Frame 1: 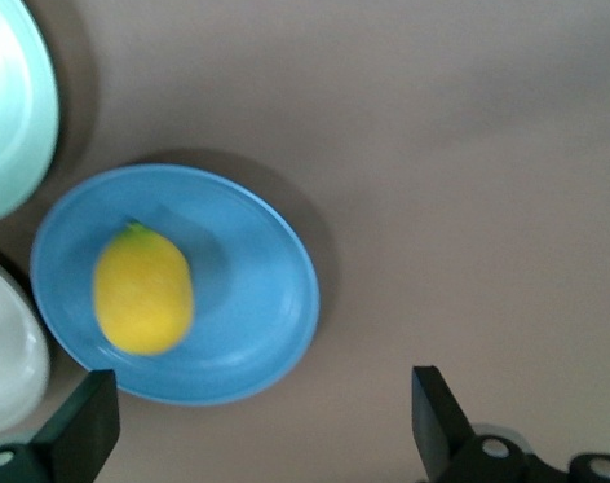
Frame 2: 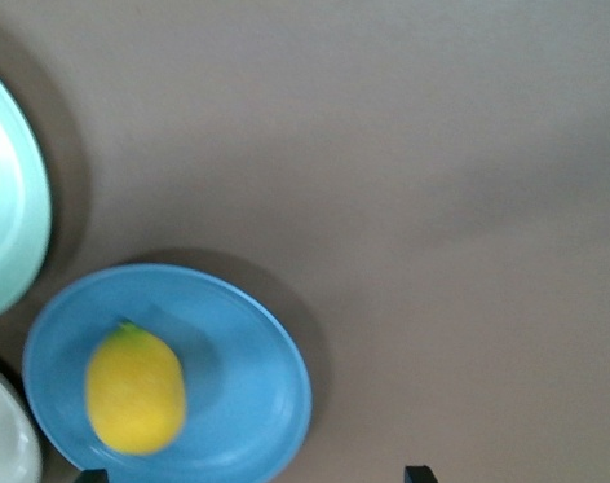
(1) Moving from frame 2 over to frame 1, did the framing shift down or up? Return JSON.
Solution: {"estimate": "down"}
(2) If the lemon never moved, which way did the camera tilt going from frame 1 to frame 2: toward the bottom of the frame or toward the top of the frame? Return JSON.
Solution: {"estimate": "toward the top of the frame"}
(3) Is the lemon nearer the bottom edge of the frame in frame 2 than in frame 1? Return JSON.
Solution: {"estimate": "yes"}
